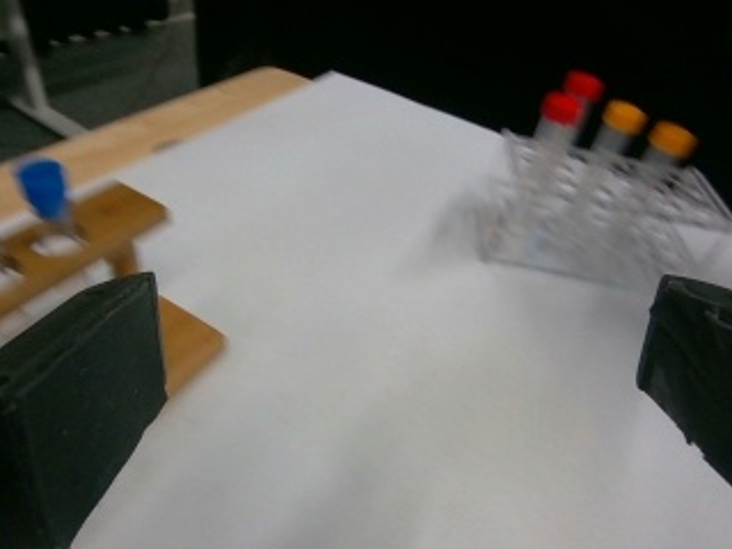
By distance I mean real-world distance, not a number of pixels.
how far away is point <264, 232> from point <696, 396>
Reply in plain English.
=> In the real scene, point <696, 396> and point <264, 232> are separated by 32.3 centimeters, point to point.
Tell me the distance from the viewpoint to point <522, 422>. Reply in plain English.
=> The camera is separated from point <522, 422> by 28.0 centimeters.
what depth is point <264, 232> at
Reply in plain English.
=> Point <264, 232> is at a depth of 36.9 centimeters.
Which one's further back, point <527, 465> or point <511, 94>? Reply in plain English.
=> Given point <527, 465> and point <511, 94>, the farther one from the lens is point <511, 94>.
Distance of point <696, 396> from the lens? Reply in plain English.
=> In this image, the depth of point <696, 396> is roughly 7.6 centimeters.
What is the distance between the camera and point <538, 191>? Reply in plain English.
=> The z-distance from the camera to point <538, 191> is 34.3 centimeters.
